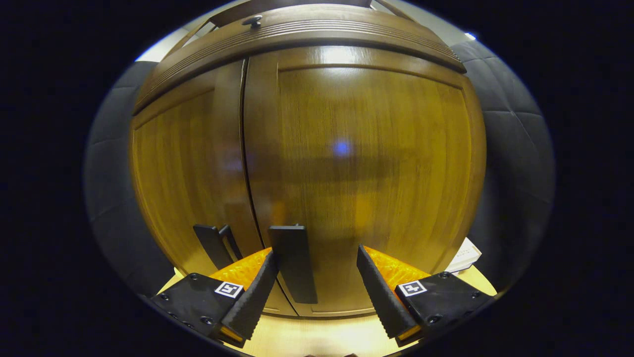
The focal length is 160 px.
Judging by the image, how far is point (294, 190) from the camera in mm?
141

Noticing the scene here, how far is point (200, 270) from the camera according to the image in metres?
0.188

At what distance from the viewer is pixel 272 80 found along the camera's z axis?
11.1cm

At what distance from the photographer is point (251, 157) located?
0.132 meters

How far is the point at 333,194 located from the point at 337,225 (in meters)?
0.038

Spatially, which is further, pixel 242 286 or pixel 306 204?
pixel 306 204

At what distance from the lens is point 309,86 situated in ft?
0.371

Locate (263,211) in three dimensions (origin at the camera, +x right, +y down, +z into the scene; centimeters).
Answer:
(-5.3, 3.2, 14.7)

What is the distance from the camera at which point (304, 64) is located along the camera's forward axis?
0.347ft

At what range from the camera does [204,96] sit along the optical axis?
111mm

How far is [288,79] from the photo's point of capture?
4.36 inches

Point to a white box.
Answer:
[462,255]

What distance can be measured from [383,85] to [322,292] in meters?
0.306

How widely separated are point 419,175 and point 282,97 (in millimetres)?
150

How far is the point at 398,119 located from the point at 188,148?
21.4cm

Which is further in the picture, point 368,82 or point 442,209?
point 442,209

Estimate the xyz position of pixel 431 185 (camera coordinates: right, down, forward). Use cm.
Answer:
(11.7, 0.4, 13.4)
